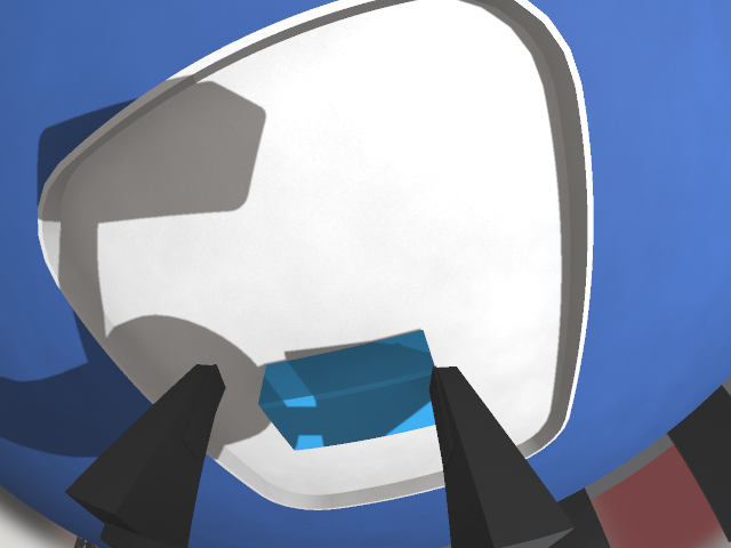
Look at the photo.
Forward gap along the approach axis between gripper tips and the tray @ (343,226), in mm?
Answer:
21 millimetres from the fingertips.
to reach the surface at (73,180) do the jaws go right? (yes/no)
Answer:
No.
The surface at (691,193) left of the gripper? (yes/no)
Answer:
No.
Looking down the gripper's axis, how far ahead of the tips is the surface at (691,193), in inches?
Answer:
1.4 inches forward.
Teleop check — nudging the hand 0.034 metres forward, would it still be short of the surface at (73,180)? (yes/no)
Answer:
No.
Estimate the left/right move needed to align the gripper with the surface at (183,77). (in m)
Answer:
0.033 metres to the left, more or less.
